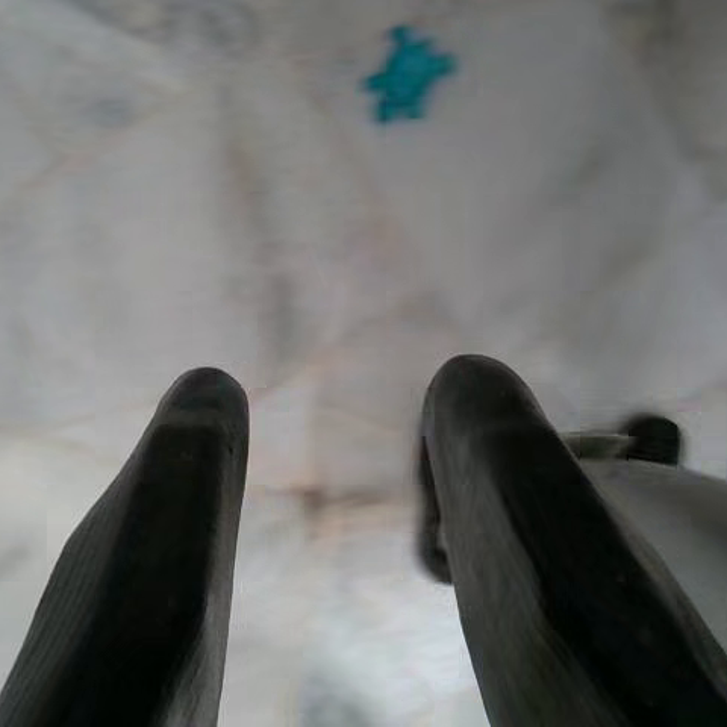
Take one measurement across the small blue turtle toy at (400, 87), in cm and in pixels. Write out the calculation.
Real size ≈ 9.1 cm
Edge pixels: (380, 121), (429, 41)
Size in the image = √((429 − 380)² + (121 − 41)²) = 94 px
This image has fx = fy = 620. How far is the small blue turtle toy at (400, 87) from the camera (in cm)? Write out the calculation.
Distance = focal length × real size ÷ size in the image = 620 × 9.1 ÷ 94 = 60.0 cm
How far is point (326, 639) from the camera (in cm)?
64.3
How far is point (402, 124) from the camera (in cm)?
62.8
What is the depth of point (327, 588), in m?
0.641
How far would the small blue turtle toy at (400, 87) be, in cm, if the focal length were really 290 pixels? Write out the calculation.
Distance = focal length × real size ÷ size in the image = 290 × 9.1 ÷ 94 = 28.1 cm
